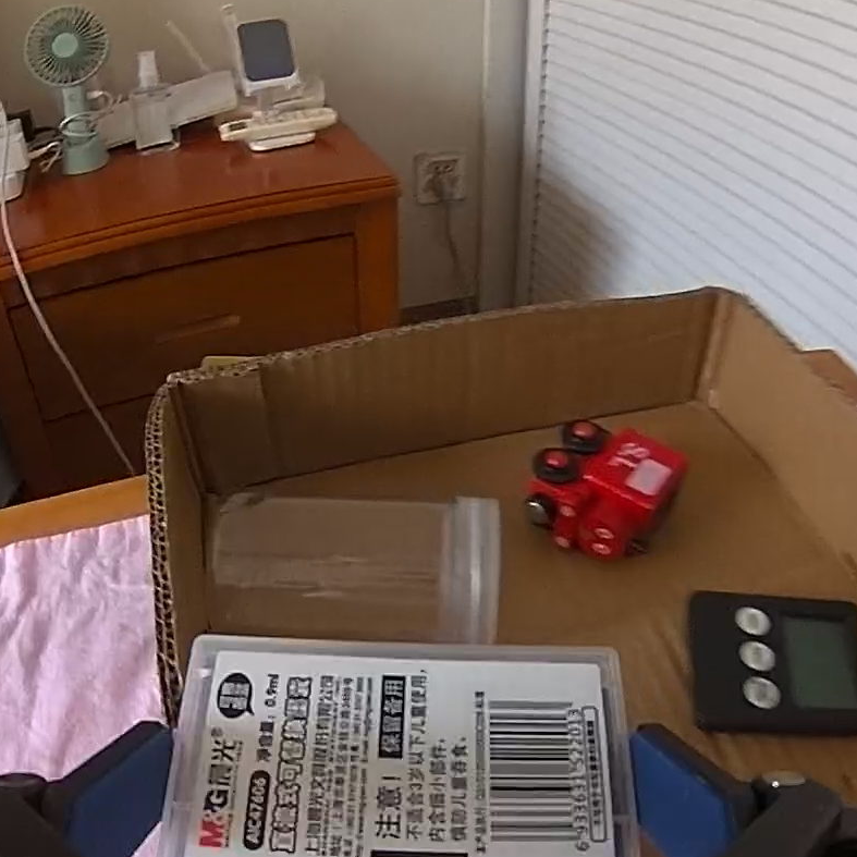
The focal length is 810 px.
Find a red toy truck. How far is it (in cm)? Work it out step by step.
Pixel: (602, 491)
Edge pixels: (535, 457), (660, 520)
Size in pixels = √((660 − 535)² + (520 − 457)²) = 140 px
Physical size ≈ 5.2 cm
Depth = focal length × physical size ÷ size in pixels = 810 × 5.2 ÷ 140 = 30.1 cm
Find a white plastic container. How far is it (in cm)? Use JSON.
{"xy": [335, 775], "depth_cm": 13.9}
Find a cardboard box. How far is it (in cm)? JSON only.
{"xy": [795, 496], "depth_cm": 31.9}
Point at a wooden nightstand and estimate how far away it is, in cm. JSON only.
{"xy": [160, 265], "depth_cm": 76.7}
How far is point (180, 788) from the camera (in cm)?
13.7
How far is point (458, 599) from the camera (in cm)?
24.1
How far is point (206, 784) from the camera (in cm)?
13.8
